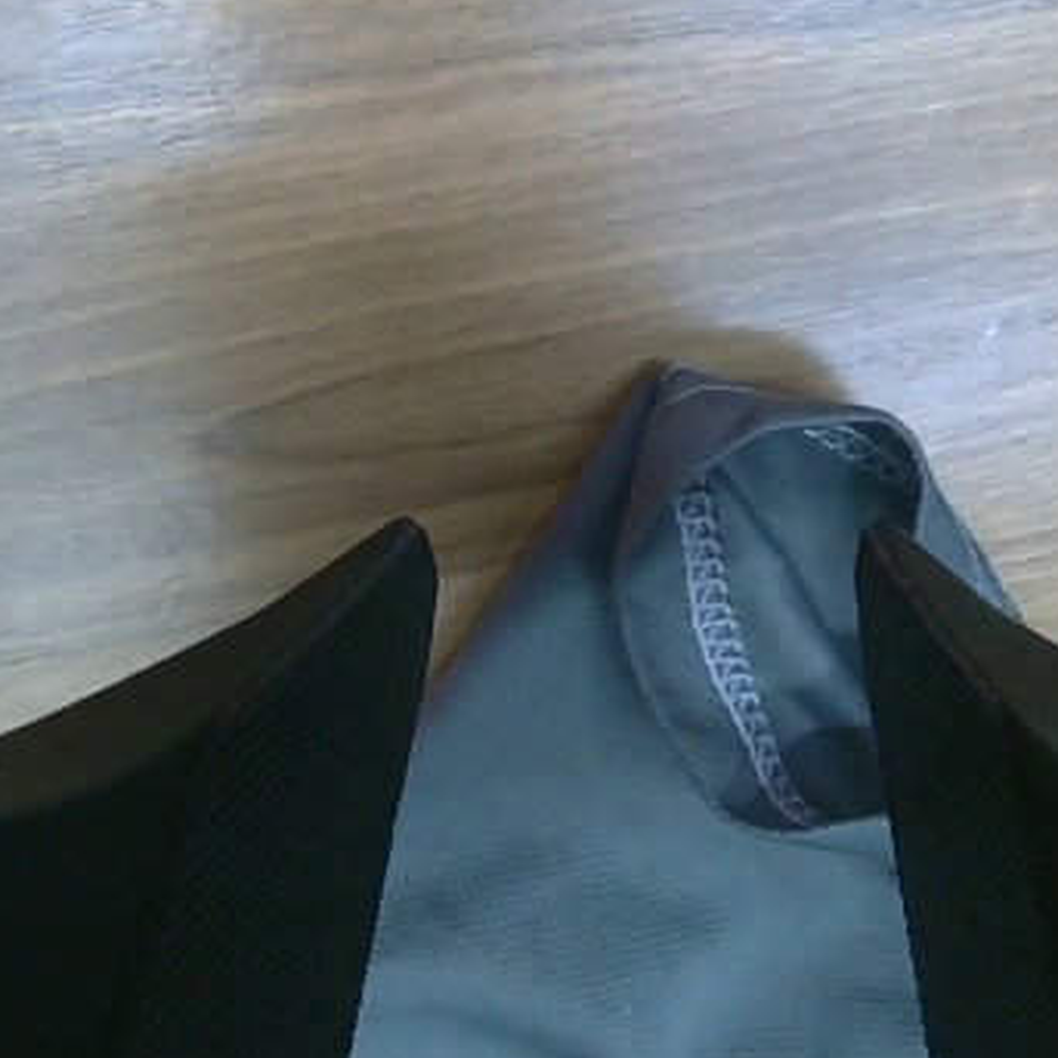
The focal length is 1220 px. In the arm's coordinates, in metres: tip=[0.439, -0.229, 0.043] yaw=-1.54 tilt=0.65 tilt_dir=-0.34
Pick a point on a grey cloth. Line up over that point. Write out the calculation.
Grey cloth: at (641, 923)
Spot straight below the gripper: (617, 514)
Gap right in the image: about 0.005 m
Gap up in the image: about -0.074 m
Image right, in the arm's axes = (cos(yaw), sin(yaw)) = (cos(-1.54), sin(-1.54)) = (0.031, -1.000)
Image up, in the arm's axes = (-sin(yaw), cos(yaw)) = (1.000, 0.031)
Move = gap right * image right + gap up * image up = 0.005 * (0.031, -1.000) + (-0.074) * (1.000, 0.031) = (-0.074, -0.007) m
Target = tip + move = (0.439, -0.229) + (-0.074, -0.007) = (0.365, -0.236) m
Distance to move = sqrt((-0.074)^2 + (-0.007)^2) = 0.074 m
Already lined up (within 0.02 m)? 0.074 >= 0.02, so no
